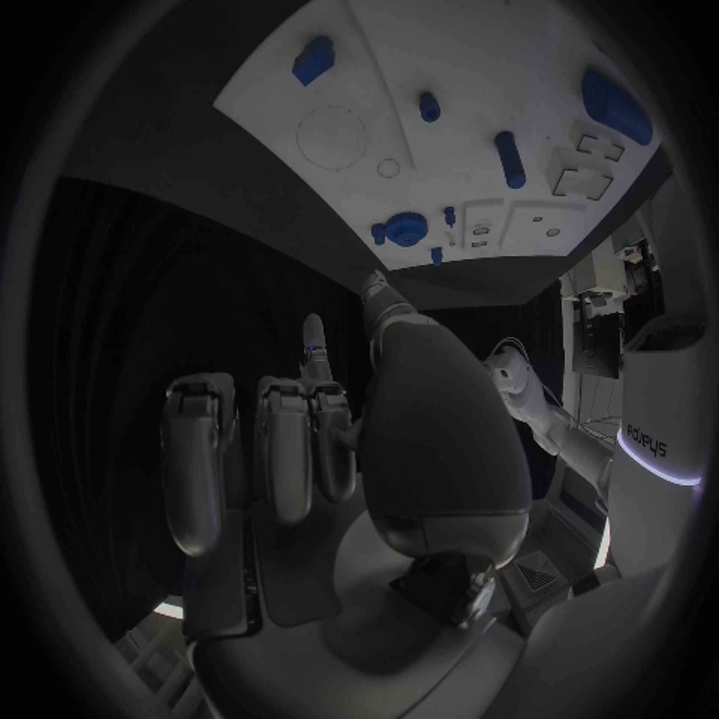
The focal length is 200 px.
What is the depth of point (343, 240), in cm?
30.9
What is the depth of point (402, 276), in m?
0.461
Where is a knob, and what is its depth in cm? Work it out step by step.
Position in the image: (402, 229)
Edges: (406, 213), (406, 246)
Apparent size = 246 - 213 = 33 px
Physical size ≈ 4.1 cm
Depth = focal length · physical size / apparent size = 200 · 4.1 / 33 = 24.8 cm
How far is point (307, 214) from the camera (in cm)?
24.1
